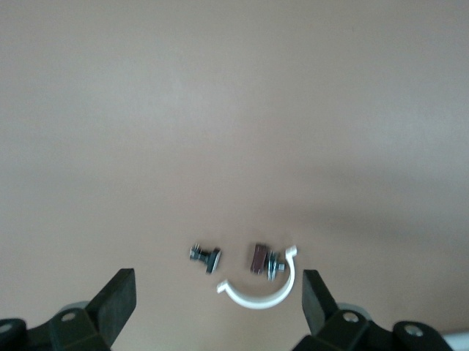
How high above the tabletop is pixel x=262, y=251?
0.8 inches

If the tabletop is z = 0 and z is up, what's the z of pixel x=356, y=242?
0.0 inches

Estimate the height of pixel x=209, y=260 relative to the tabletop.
1.0 inches

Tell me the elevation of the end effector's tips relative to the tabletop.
17.7 inches

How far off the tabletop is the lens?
23.6 inches

